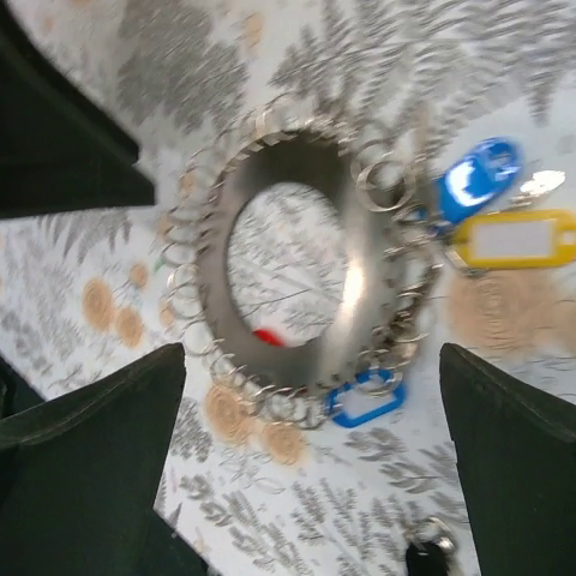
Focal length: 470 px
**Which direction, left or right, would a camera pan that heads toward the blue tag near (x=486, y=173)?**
Right

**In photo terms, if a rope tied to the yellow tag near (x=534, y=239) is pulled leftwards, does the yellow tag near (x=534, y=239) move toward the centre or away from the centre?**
Toward the centre

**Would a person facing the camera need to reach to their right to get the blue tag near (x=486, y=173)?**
No

